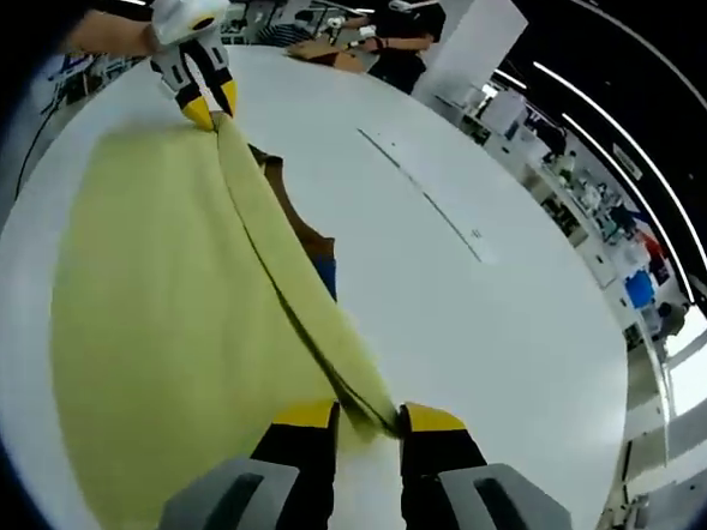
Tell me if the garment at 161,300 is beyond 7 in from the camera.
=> No
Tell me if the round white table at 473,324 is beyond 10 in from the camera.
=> No
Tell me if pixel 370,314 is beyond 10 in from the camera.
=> No
